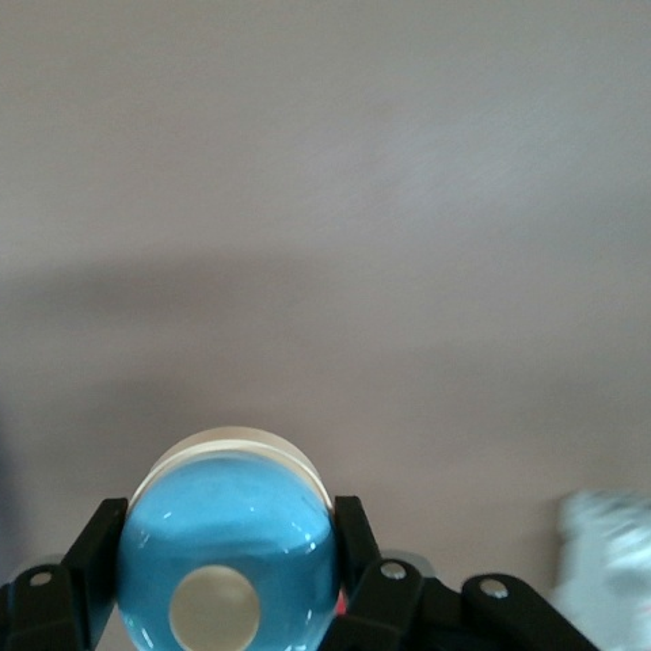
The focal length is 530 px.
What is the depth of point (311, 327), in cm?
27.8
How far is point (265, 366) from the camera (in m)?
0.28
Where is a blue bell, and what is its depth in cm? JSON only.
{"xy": [229, 549], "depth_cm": 11.9}
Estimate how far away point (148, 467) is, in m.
0.29
